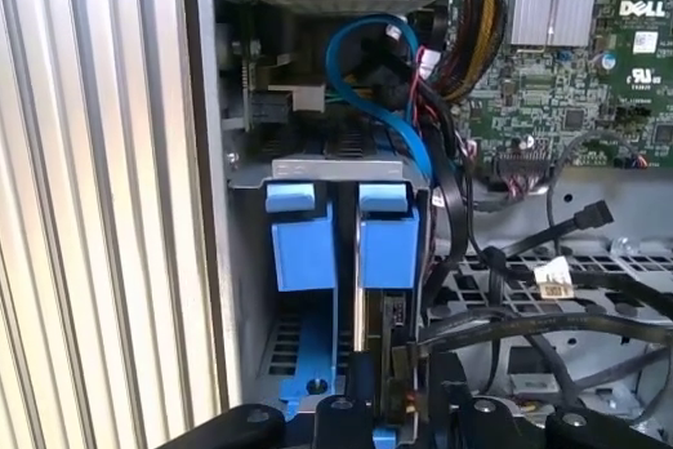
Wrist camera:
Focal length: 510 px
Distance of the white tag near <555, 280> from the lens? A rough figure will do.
That's 20 cm.

